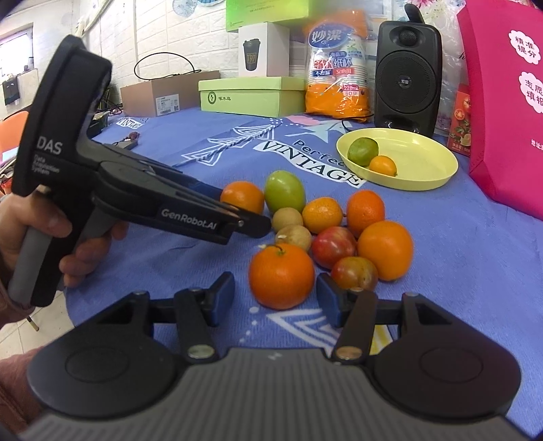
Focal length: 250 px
1. For this image, is the point at (156, 184) less than 60 millimetres away from the camera? Return JSON.
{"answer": false}
2. Estimate the camera's range to the point at (415, 386). Measure in millimeters. A rough figure will do. Return JSON.
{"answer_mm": 40}
3. Is the point at (167, 55) nearer the camera than the point at (246, 285), or is it the reverse? Return JSON.
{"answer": "point at (246, 285)"}
4. is the point at (131, 90) nearer to camera compared to the point at (221, 217)
Return JSON.
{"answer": false}
5. Estimate the distance from the camera to the point at (282, 311). Measure in millimeters. A rough figure will do. Return JSON.
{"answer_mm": 142}
6. Could you work out the distance between the point at (246, 285) and the point at (156, 184) (millimeters)? A rough figure will do. Return JSON.
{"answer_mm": 86}
